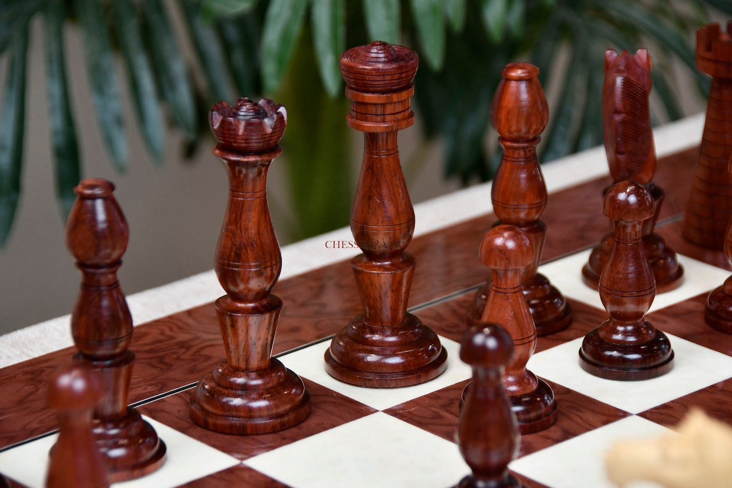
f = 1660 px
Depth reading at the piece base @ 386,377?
Estimated at 571 mm.
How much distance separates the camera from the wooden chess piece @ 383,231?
567 mm.
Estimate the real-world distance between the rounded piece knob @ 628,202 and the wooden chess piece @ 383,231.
Just about 83 mm.
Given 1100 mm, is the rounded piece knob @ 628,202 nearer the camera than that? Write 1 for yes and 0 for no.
1
